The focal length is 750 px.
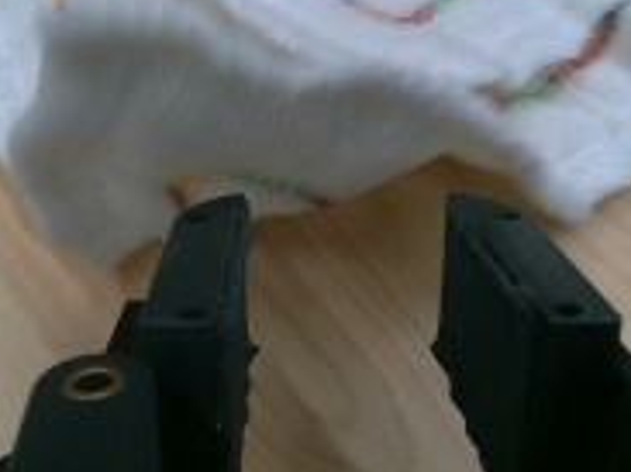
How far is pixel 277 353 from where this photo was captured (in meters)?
0.141

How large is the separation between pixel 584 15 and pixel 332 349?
97 mm

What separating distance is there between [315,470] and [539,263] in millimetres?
68

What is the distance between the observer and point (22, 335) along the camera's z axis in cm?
13.8

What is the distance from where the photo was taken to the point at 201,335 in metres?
0.070

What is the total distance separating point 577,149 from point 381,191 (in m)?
0.044

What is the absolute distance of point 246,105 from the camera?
10.1cm

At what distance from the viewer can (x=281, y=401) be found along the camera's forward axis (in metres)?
0.138

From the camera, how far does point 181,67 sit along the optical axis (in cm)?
10.0

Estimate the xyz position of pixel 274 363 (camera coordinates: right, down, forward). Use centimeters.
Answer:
(-0.8, 2.4, 14.1)

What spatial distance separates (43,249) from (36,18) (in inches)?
2.28

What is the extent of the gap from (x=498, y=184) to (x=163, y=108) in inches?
3.42

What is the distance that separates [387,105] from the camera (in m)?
0.104

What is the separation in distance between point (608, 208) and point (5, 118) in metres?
0.130

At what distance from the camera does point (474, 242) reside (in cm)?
8.8

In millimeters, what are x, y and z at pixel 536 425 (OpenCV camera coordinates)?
(22, 19, 75)

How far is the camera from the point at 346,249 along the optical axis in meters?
0.152

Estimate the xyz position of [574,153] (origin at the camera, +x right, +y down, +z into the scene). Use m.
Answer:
(0.055, -0.018, 0.162)
